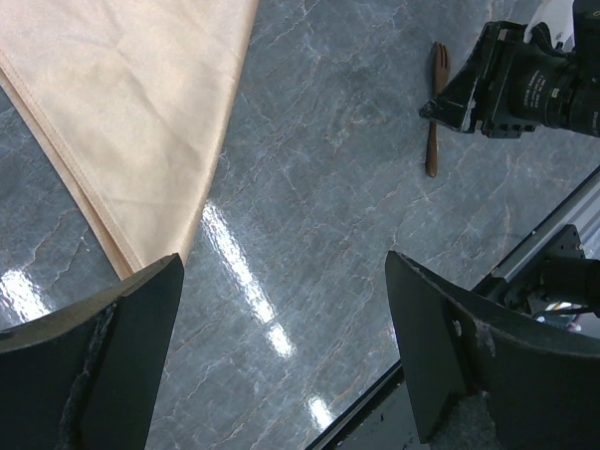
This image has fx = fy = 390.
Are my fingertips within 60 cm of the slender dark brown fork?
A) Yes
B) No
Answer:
A)
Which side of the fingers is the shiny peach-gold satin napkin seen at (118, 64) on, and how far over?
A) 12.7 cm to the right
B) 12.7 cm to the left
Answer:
B)
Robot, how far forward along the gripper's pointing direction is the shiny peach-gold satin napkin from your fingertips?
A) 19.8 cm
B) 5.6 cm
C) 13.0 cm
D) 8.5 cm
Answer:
A)
